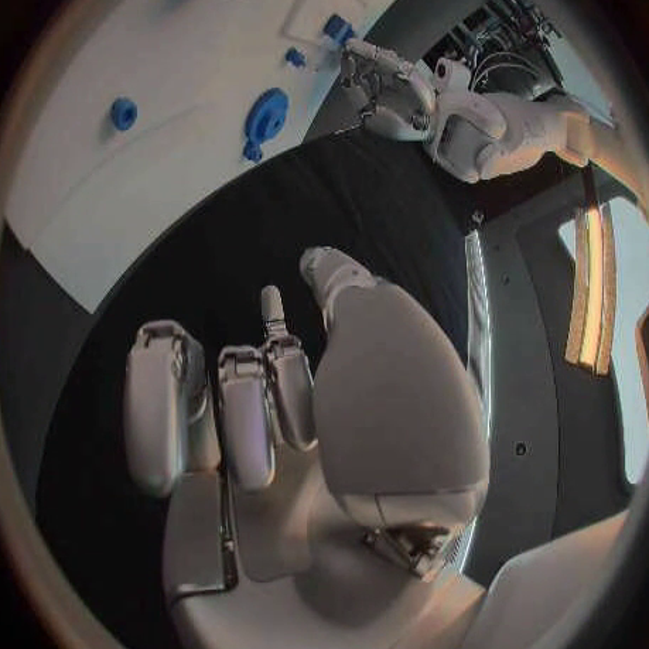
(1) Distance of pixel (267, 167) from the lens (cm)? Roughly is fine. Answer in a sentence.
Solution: Pixel (267, 167) sits 26 cm from the camera.
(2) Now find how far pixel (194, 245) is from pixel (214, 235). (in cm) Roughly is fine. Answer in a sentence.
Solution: The vector from pixel (214, 235) to pixel (194, 245) has a length of 3 cm.
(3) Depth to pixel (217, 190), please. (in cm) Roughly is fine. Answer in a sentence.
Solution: Pixel (217, 190) is at a depth of 20 cm.
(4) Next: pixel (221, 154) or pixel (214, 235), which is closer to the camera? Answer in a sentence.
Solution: Depth-wise, of pixel (221, 154) and pixel (214, 235), the nearer is pixel (221, 154).
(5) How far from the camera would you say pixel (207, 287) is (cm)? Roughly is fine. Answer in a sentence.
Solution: From the viewpoint of this photo, pixel (207, 287) is 19 cm away.
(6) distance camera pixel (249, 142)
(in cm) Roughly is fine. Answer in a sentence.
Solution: In this image, the depth of pixel (249, 142) is roughly 18 cm.
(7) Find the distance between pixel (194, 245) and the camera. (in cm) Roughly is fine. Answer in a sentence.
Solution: In camera coordinates, pixel (194, 245) has a depth of 18 cm.
